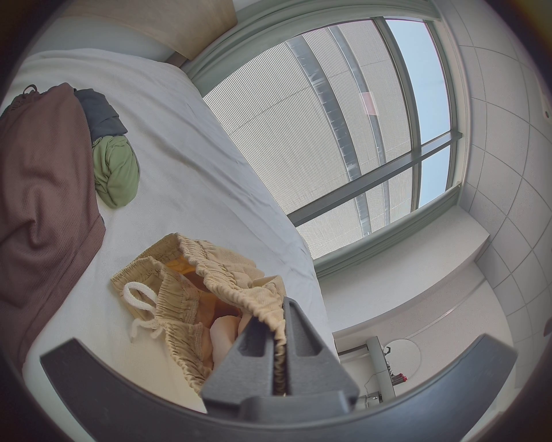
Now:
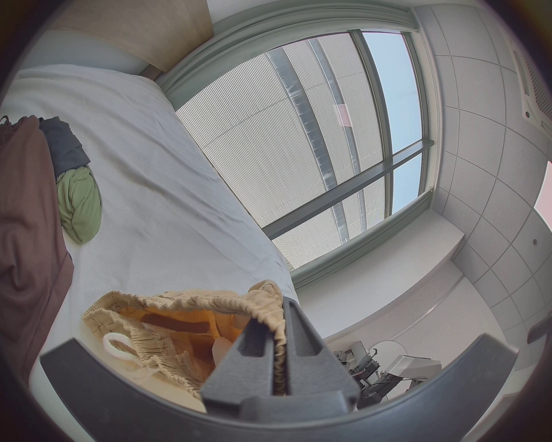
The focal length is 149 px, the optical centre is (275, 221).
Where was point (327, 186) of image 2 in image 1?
[351, 177]
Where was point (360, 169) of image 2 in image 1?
[385, 160]
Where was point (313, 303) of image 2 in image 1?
[335, 293]
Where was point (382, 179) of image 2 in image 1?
[409, 170]
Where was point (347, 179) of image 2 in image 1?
[372, 170]
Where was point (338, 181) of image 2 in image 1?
[362, 172]
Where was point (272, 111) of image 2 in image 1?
[297, 98]
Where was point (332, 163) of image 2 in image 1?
[357, 154]
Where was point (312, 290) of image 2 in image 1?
[335, 280]
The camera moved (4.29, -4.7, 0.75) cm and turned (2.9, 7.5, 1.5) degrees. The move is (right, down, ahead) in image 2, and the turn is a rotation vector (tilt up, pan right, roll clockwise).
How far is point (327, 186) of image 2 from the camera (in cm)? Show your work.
In image 1: (351, 177)
Lens distortion: too large to triangulate
Estimated depth ≈ 150.1 cm
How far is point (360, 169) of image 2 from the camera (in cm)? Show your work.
In image 1: (385, 160)
Lens distortion: too large to triangulate
Estimated depth ≈ 147.5 cm
